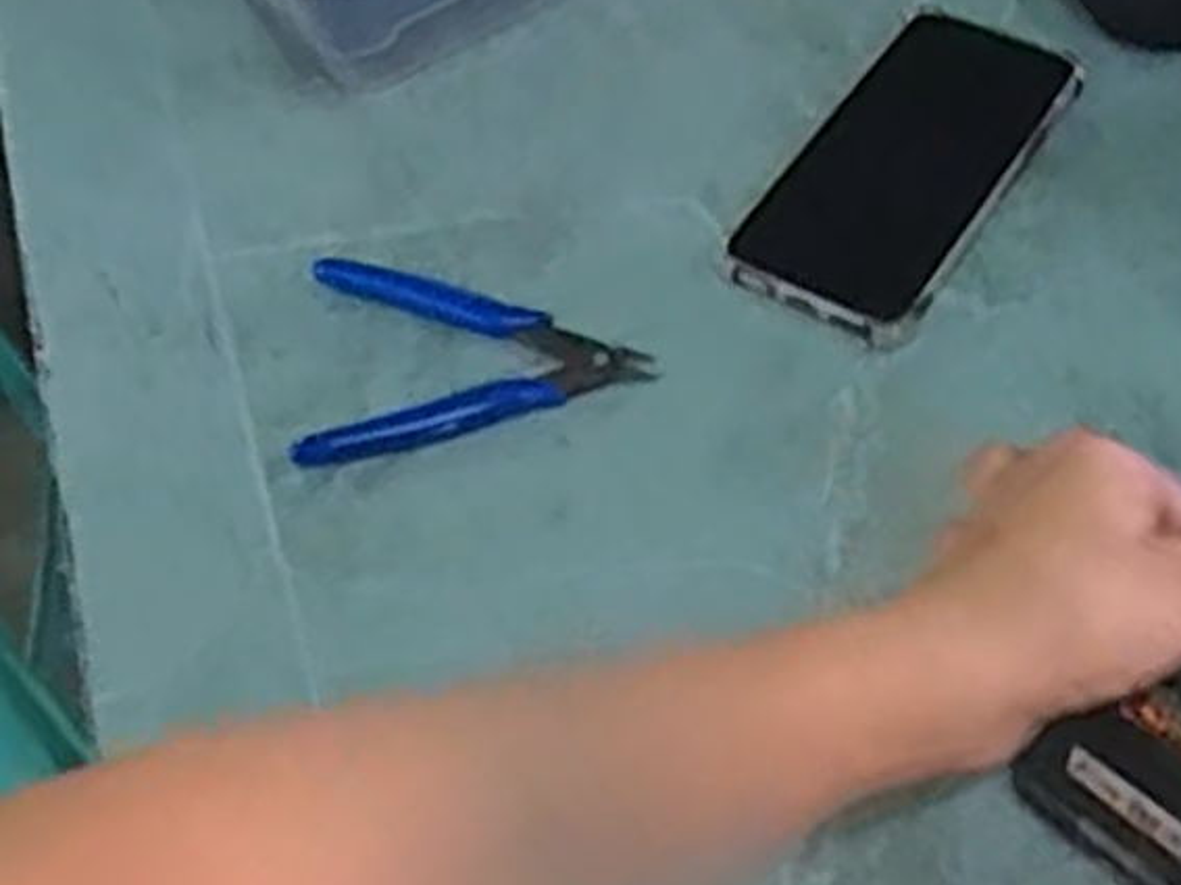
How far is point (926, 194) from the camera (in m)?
0.642
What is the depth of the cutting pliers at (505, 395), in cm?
58.1
